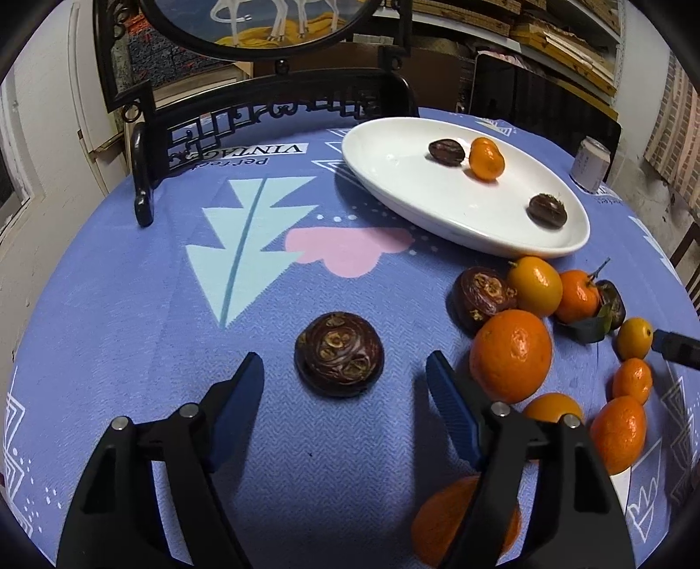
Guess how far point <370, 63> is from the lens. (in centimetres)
75.7
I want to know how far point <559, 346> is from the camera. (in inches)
5.2
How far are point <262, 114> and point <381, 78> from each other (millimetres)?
180
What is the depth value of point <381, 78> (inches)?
11.9
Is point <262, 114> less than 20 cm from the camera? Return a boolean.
false
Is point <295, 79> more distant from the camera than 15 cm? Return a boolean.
true
